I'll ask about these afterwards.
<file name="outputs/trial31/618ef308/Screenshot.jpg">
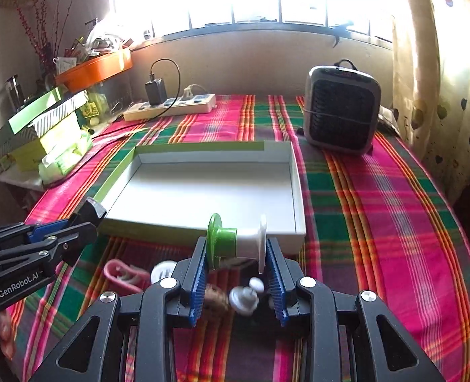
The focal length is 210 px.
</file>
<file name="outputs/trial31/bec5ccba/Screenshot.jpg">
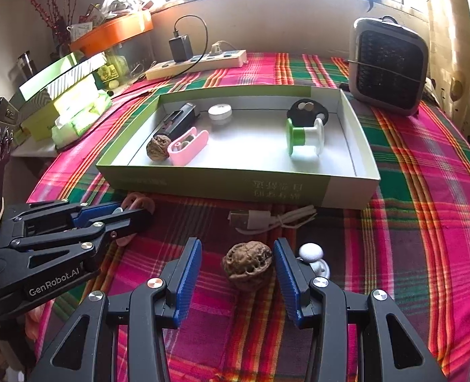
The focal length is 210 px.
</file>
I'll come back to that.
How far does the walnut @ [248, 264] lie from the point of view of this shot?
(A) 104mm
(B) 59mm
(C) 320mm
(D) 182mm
(A) 104mm

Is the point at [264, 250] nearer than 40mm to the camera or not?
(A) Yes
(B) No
(B) No

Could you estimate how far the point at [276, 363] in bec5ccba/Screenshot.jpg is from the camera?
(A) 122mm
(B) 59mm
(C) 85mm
(C) 85mm

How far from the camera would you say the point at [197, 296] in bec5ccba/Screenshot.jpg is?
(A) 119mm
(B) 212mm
(A) 119mm

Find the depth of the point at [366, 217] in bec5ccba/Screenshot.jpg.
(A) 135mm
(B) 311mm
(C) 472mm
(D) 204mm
(A) 135mm

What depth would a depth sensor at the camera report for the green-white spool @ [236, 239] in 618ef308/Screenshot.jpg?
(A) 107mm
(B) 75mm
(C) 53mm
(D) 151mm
(A) 107mm

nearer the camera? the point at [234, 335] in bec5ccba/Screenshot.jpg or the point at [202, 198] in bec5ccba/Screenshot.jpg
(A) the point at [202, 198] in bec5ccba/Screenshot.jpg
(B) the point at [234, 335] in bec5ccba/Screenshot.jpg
(B) the point at [234, 335] in bec5ccba/Screenshot.jpg

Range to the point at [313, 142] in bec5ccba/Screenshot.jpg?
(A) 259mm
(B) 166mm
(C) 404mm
(B) 166mm

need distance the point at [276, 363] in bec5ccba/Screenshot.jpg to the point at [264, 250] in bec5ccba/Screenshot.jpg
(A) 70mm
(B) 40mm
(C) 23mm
(A) 70mm

